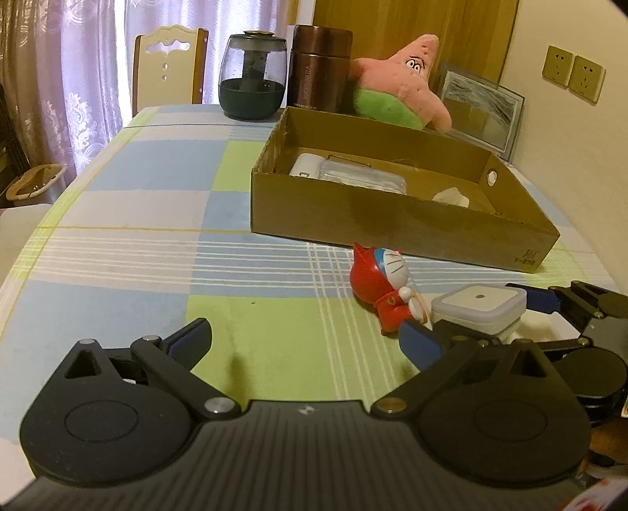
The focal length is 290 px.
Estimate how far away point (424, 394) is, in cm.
6.3
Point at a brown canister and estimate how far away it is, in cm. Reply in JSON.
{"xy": [321, 50], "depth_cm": 41.7}
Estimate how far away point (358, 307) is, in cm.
22.2
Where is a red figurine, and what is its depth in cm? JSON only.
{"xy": [380, 274], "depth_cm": 19.9}
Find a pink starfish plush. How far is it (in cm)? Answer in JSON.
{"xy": [402, 77], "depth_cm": 44.6}
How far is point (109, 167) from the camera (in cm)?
32.5
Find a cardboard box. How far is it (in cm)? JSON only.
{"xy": [502, 229], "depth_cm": 23.8}
